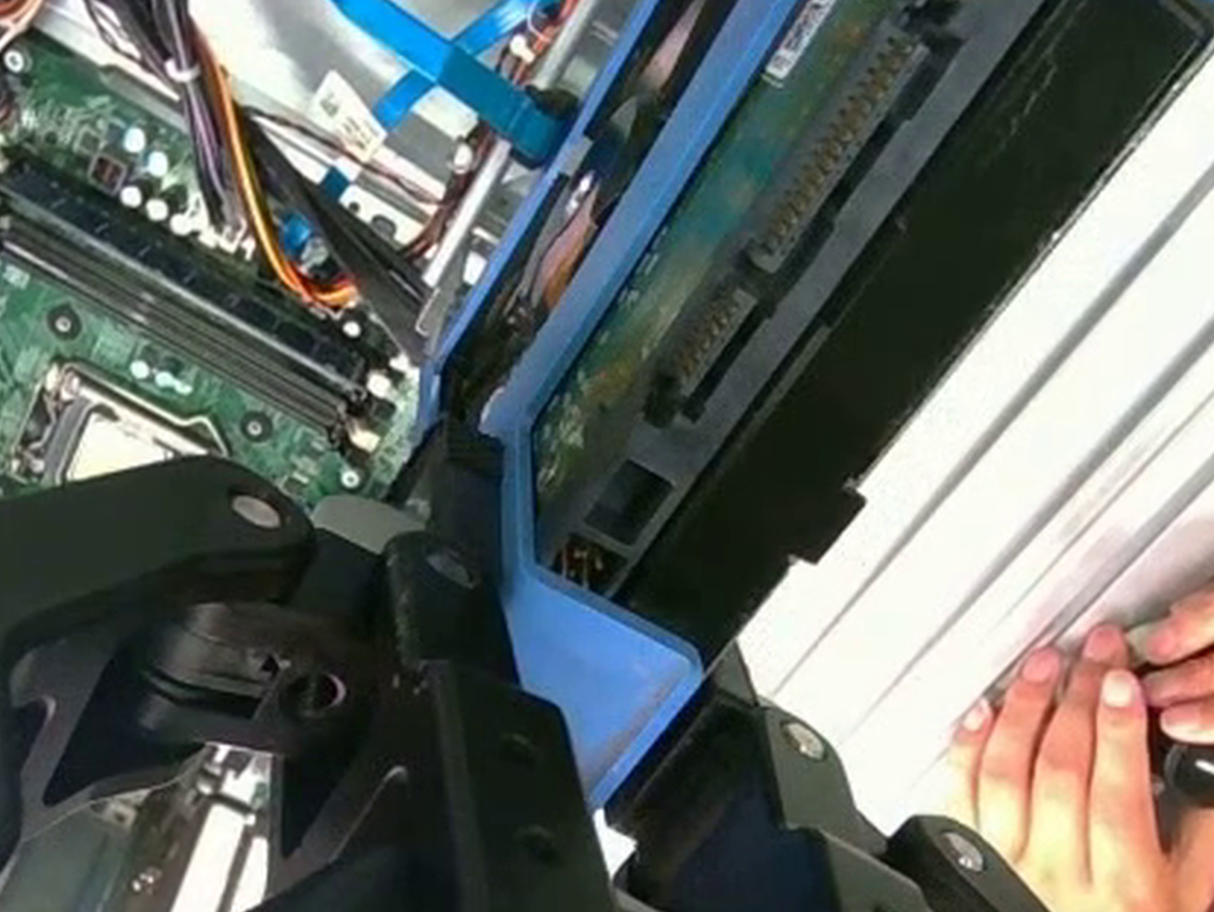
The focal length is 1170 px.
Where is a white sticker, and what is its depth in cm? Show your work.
Location: (335, 107)
Opposite edges: (320, 89), (378, 147)
Apparent span = √((378 − 320)² + (147 − 89)²) = 82 px
Real span ≈ 2.4 cm
Depth = focal length × real span ÷ apparent span = 1170 × 2.4 ÷ 82 = 34.2 cm
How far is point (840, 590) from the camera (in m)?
0.468
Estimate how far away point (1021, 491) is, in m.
0.443
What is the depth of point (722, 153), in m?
0.123
